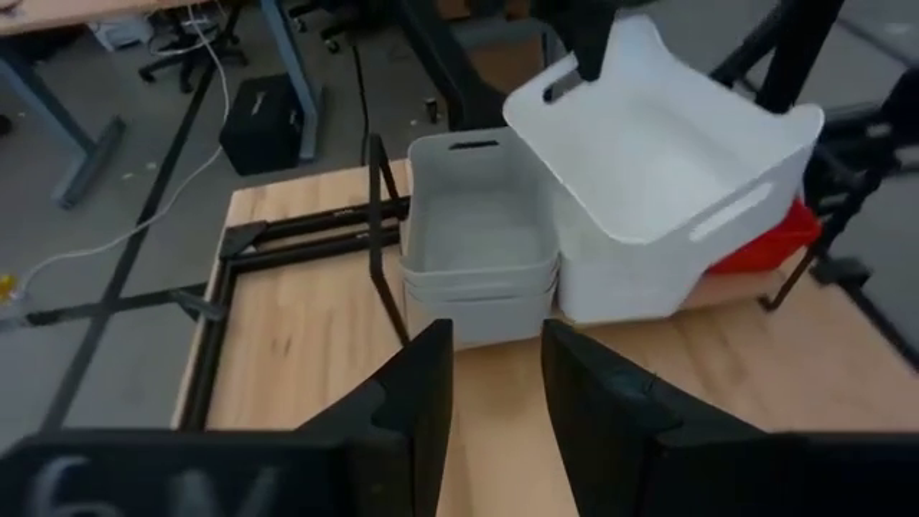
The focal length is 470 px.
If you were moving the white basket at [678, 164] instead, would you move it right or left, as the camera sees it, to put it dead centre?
Left
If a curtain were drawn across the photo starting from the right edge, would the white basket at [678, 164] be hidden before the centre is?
Yes
